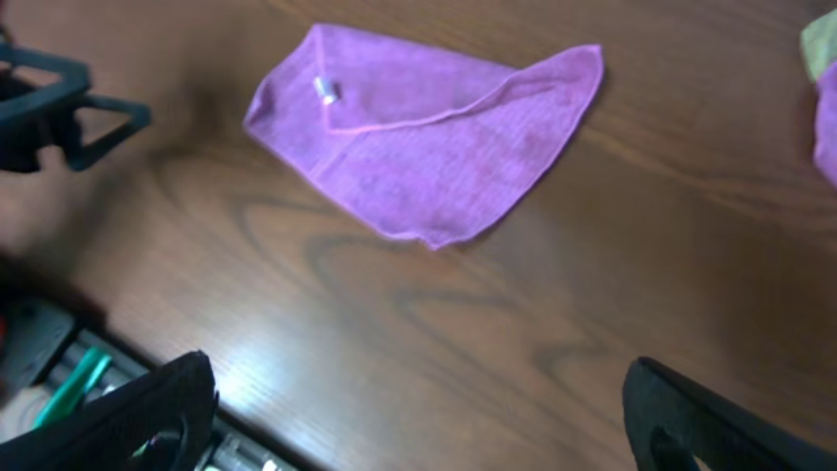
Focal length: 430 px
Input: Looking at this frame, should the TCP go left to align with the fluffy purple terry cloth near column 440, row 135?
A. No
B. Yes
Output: A
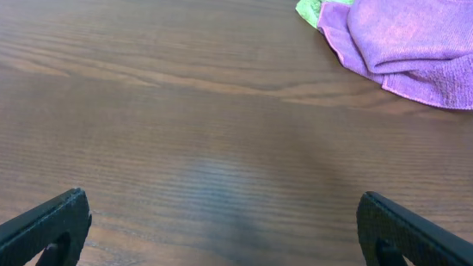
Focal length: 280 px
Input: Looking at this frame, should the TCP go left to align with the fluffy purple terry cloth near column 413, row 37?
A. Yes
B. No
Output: B
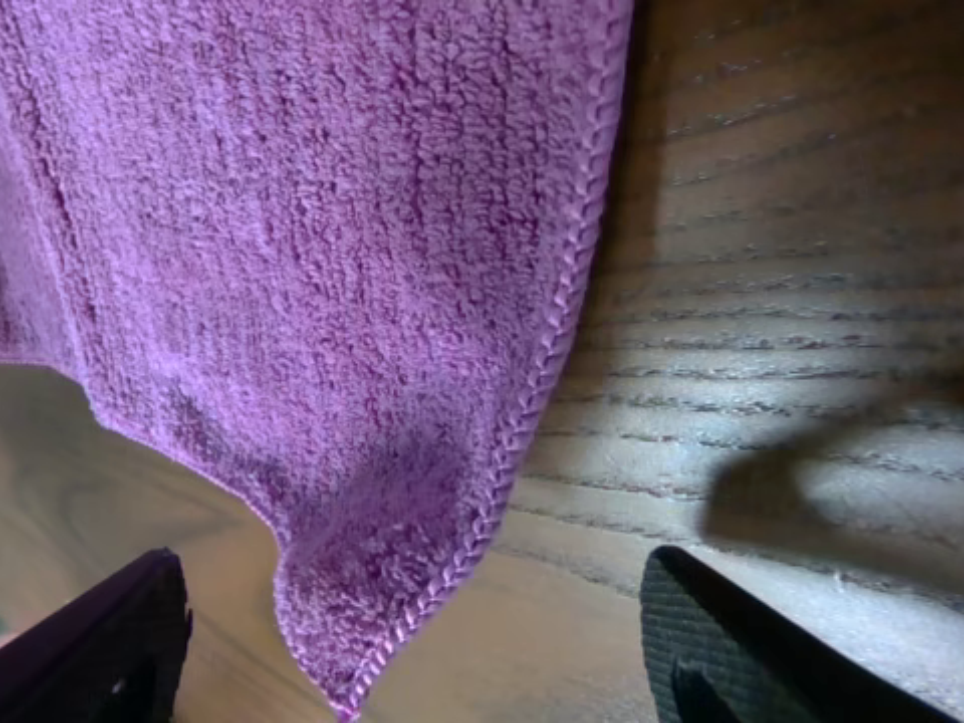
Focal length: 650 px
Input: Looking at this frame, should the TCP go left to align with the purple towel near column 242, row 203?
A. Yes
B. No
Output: A
